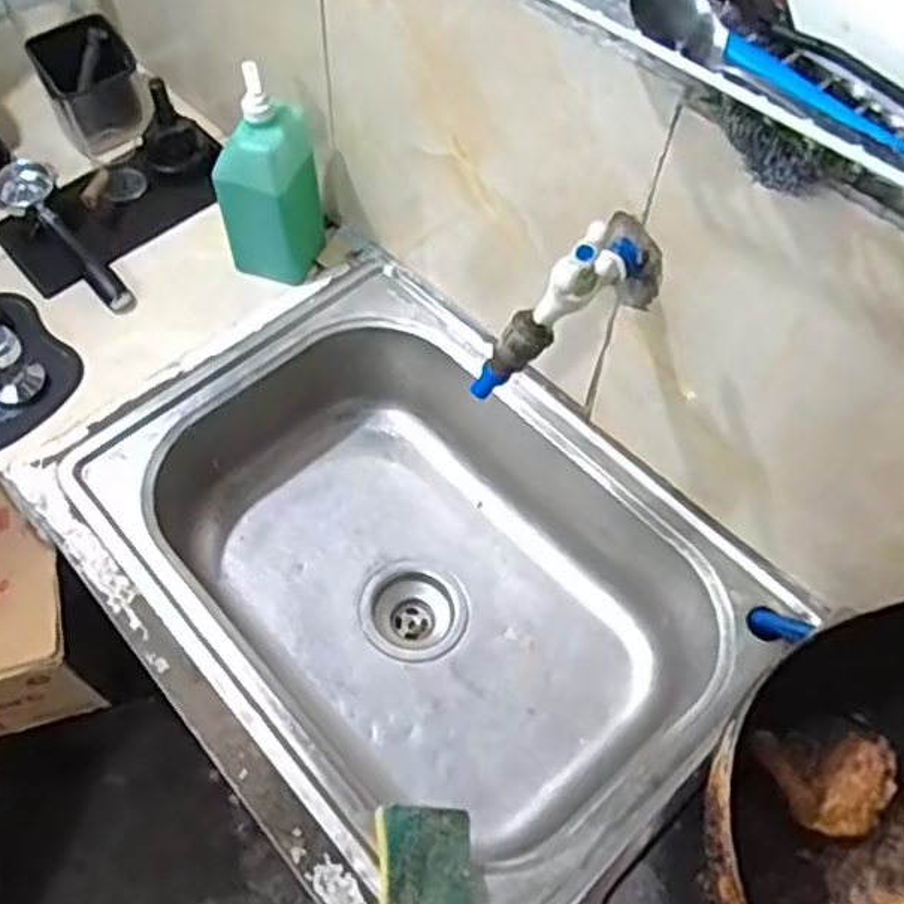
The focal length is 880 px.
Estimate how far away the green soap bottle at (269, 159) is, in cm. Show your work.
Edge pixels: (246, 60), (283, 283)
Actual size ≈ 24.0 cm
Size in the image = √((283 − 246)² + (283 − 60)²) = 226 px
Distance from the camera = focal length × actual size ÷ size in the image = 880 × 24.0 ÷ 226 = 93.5 cm
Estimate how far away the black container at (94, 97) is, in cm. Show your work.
Edge pixels: (66, 21), (126, 150)
Actual size ≈ 18.3 cm
Size in the image = √((126 − 66)² + (150 − 21)²) = 142 px
Distance from the camera = focal length × actual size ÷ size in the image = 880 × 18.3 ÷ 142 = 113.4 cm
